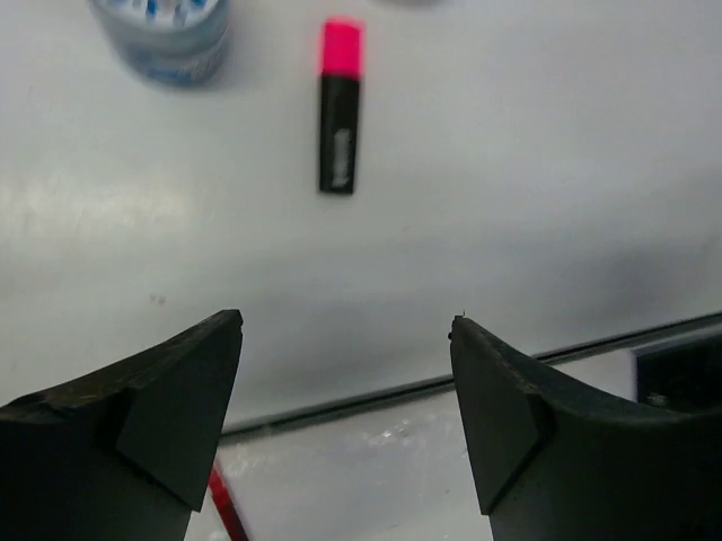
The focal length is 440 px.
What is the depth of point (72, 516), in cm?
6.9
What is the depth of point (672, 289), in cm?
40.3
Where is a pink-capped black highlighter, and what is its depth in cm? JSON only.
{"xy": [342, 62], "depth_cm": 27.1}
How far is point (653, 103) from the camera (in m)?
0.381
